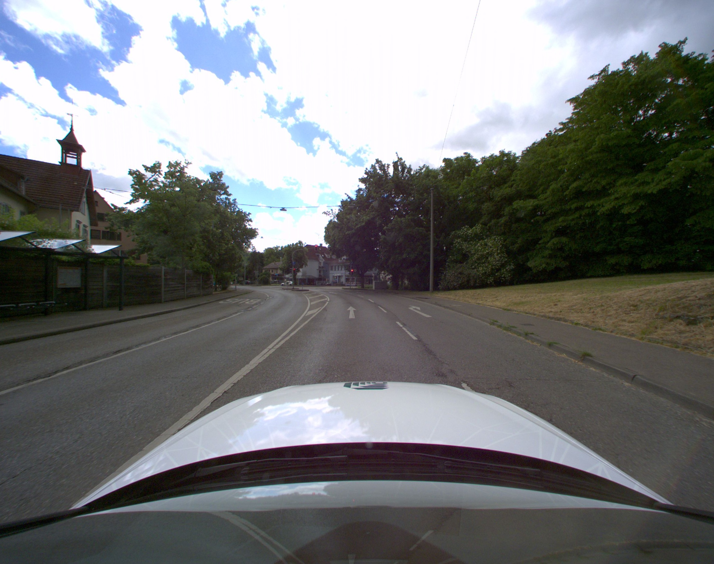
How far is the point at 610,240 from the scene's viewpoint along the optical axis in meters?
18.5

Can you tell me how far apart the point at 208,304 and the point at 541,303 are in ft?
58.2

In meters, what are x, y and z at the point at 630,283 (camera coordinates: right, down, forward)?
(13.25, 0.14, 13.19)

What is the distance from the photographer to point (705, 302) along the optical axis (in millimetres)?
5800

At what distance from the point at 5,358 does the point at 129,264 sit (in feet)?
30.7

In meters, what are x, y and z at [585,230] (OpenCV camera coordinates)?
(17.48, -3.87, 20.93)

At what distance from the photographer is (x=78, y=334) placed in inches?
294

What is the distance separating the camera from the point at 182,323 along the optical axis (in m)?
9.63

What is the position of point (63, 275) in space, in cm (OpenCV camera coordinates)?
(-1195, -20, 1071)

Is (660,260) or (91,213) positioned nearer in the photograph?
(660,260)

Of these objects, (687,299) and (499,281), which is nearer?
(687,299)

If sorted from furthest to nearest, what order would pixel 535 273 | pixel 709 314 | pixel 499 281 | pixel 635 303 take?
pixel 499 281, pixel 535 273, pixel 635 303, pixel 709 314

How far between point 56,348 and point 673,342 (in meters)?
13.3

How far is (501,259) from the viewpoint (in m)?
23.8

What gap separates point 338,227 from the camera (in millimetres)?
33370

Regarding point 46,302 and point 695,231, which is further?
point 695,231

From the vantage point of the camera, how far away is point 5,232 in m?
7.64

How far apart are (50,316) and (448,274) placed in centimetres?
2455

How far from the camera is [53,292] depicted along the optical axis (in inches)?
409

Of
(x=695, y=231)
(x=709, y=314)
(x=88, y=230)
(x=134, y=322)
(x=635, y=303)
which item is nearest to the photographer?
(x=709, y=314)

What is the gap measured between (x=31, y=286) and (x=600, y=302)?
65.3 feet

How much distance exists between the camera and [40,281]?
9.98 meters

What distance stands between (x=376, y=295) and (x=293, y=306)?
37.0ft
